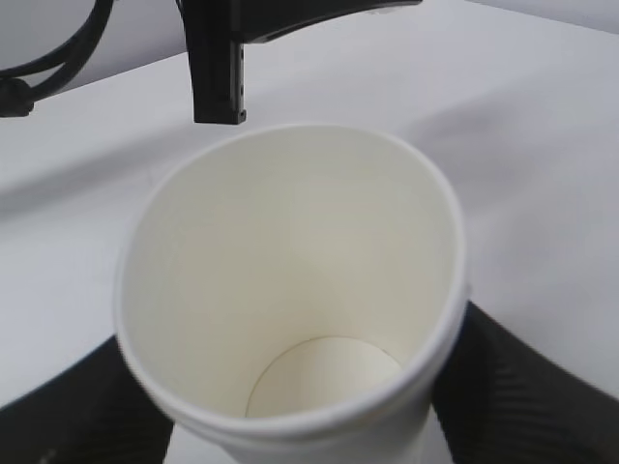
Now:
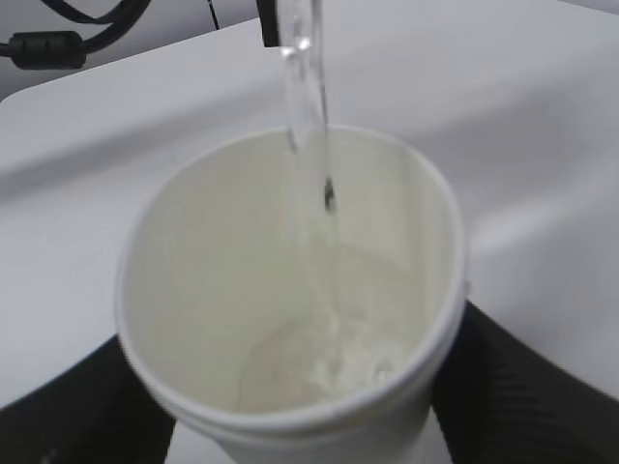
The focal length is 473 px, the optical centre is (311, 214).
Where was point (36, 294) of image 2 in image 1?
[14, 321]
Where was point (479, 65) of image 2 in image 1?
[452, 77]
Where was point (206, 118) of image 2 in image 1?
[185, 136]
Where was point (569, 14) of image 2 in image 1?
[537, 26]
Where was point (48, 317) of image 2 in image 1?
[27, 344]
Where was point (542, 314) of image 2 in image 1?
[518, 322]
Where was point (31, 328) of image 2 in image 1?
[9, 356]
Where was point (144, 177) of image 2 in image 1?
[123, 198]
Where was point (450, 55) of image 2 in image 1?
[424, 68]
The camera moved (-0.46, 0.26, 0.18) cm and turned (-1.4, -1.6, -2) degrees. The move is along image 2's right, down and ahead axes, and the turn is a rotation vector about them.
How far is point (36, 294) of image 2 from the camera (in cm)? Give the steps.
In image 1: (14, 321)
Lens distortion: small
With the camera's turn undone = (14, 321) rotated by (1.4, 1.6, 2) degrees = (30, 297)
Shift in x = 30 − 36 = -6 px, too small to triangulate
Depth ≈ 29.6 cm
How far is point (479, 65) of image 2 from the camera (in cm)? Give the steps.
In image 1: (452, 77)
Lens distortion: small
With the camera's turn undone = (452, 77) rotated by (1.4, 1.6, 2) degrees = (473, 68)
Shift in x = 473 − 479 = -6 px, too small to triangulate
Depth ≈ 42.4 cm
